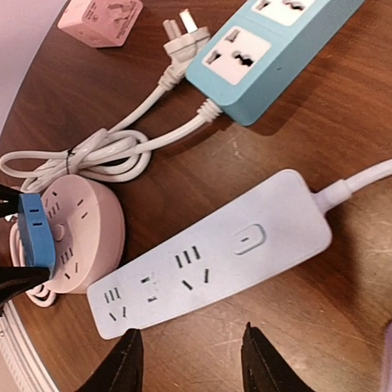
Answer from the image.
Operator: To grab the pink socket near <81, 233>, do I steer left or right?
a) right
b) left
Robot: b)
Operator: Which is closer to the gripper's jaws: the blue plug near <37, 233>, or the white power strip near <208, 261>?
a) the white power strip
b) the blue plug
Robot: a)
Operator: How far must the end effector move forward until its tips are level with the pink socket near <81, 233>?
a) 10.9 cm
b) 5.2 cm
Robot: a)
